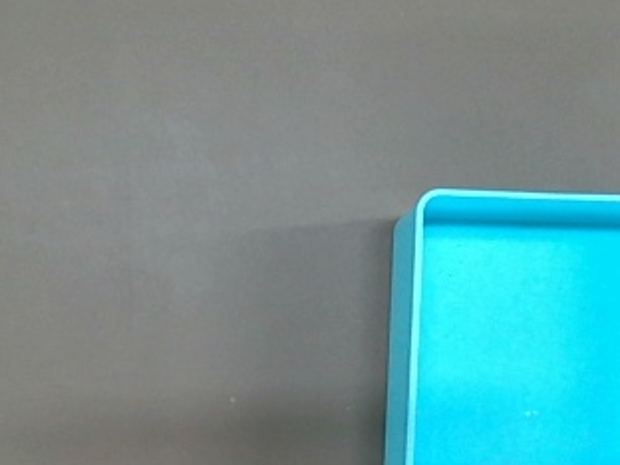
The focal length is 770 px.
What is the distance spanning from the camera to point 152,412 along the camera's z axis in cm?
57.3

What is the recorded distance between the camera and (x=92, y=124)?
1.904 ft

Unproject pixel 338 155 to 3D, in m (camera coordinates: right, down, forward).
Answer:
(0.020, -0.056, 0.601)

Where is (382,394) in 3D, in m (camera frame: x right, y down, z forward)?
(0.055, 0.125, 0.594)

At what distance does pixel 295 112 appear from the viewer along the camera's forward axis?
599 millimetres

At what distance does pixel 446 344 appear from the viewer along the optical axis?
23.66 inches

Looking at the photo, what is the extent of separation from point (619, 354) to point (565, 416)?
0.06 meters

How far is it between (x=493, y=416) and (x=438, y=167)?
0.639 feet

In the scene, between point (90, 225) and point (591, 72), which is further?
point (591, 72)

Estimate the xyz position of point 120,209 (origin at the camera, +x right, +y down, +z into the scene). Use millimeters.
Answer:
(-145, -17, 579)

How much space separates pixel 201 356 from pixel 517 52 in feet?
1.09

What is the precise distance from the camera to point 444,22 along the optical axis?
61.7 cm

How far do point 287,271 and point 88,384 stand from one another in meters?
0.18

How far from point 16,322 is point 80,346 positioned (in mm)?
53

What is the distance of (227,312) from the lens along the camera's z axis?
0.58 metres

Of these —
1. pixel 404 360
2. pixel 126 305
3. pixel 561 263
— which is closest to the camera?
pixel 404 360

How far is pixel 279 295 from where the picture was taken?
59.0 cm

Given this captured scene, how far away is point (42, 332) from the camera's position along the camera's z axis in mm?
566

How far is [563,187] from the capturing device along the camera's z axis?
2.039ft

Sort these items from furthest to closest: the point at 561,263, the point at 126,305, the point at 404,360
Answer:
the point at 561,263 → the point at 126,305 → the point at 404,360

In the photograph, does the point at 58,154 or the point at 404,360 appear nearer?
the point at 404,360

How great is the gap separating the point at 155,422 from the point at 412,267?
0.23 metres
